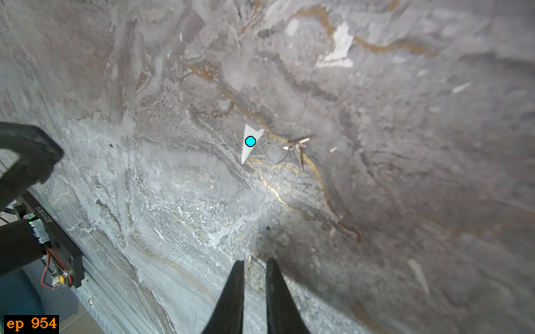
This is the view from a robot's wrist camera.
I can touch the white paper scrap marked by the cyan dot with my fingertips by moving 0.4 centimeters to the left, 5.6 centimeters up and 2.4 centimeters forward.
